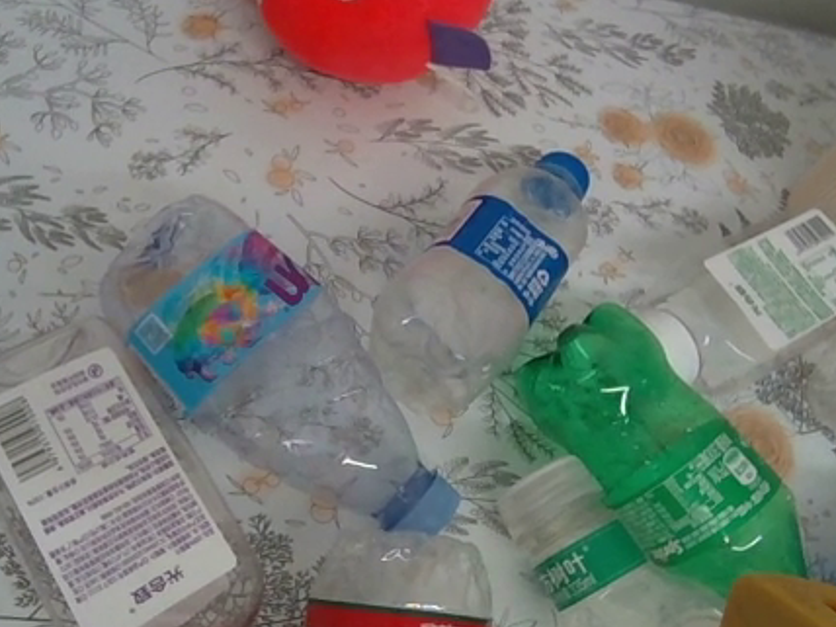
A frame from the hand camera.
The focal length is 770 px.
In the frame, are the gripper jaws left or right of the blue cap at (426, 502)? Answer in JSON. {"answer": "left"}
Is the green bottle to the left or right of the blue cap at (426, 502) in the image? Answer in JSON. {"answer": "right"}
